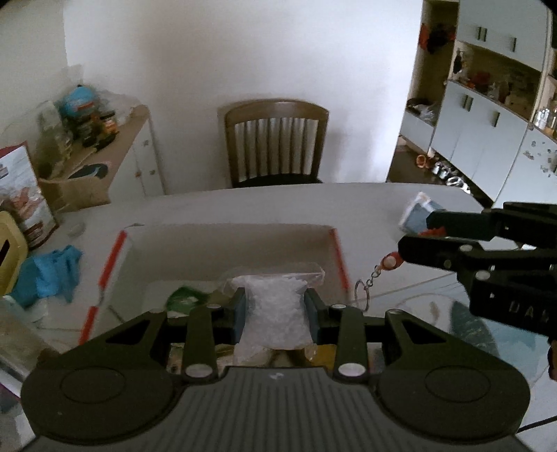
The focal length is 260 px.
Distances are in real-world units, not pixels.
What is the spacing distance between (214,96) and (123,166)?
0.53m

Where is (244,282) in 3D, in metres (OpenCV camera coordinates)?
(-0.019, 0.030, 0.153)

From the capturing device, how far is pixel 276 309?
14.3 cm

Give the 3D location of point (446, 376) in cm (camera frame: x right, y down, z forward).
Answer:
(4.3, 3.7, 4.8)

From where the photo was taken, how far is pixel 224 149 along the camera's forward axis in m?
1.14

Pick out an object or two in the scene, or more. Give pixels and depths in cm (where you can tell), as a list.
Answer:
- open red-edged white box (226, 240): 32.5 cm
- blue cloth (48, 269)
- keychain (388, 261)
- wooden chair (274, 143): 111.0 cm
- green packet (184, 296): 32.3 cm
- clear bag (416, 216)

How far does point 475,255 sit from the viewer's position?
0.333 feet

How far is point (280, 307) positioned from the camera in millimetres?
143

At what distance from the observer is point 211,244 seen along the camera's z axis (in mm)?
328

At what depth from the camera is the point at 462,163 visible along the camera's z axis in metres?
1.95

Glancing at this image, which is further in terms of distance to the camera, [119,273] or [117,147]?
[117,147]

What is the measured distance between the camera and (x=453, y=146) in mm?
1996

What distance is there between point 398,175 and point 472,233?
7.843ft

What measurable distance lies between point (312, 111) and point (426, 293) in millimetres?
882

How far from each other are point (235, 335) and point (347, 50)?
1.22 m

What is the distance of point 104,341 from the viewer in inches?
2.50

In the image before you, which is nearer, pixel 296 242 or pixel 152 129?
pixel 296 242

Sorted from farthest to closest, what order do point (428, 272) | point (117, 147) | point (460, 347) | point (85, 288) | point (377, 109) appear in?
point (377, 109) > point (117, 147) > point (428, 272) > point (85, 288) > point (460, 347)
